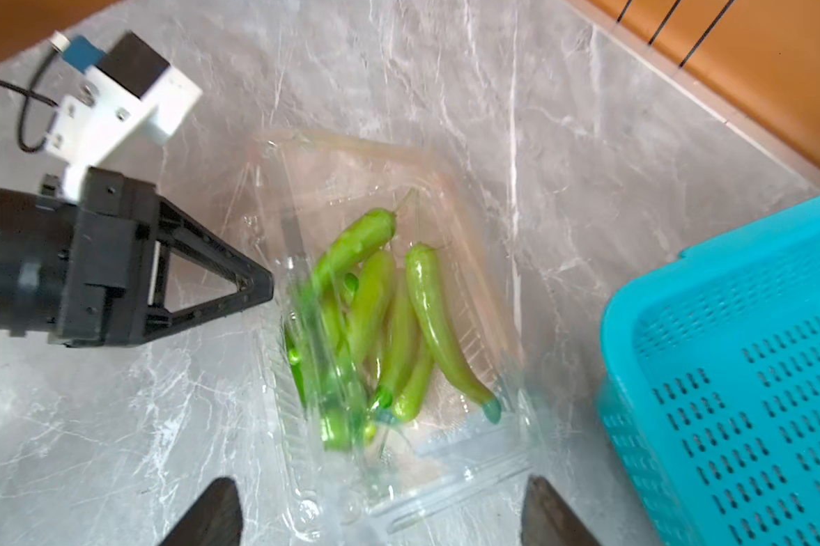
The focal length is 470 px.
If someone blew on the teal perforated basket at <809, 407> from the side facing away from the middle of the photo, which way would it drift in the image, left or right? Return JSON. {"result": "left"}
Would nudging the camera leftward bring the teal perforated basket at <809, 407> closer to the middle of the view? Return JSON. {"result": "no"}
